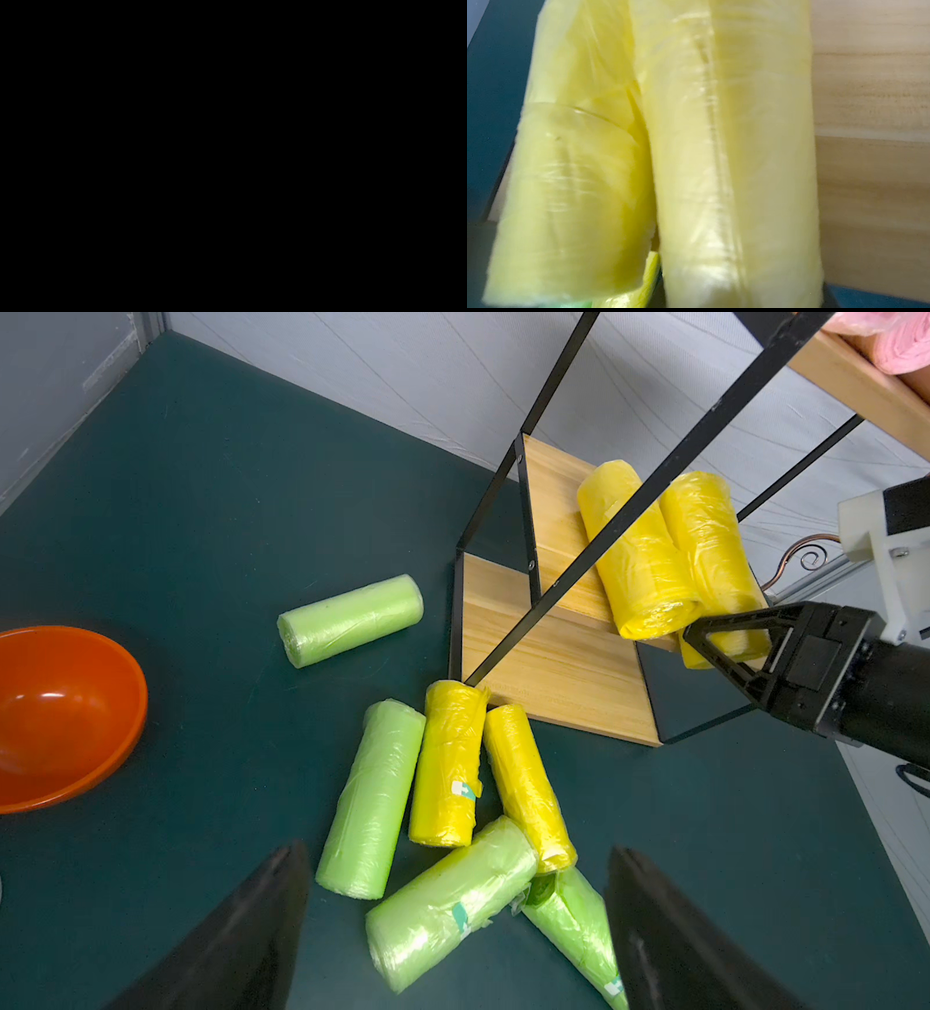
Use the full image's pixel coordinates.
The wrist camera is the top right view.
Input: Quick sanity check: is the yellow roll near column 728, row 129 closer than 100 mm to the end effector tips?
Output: yes
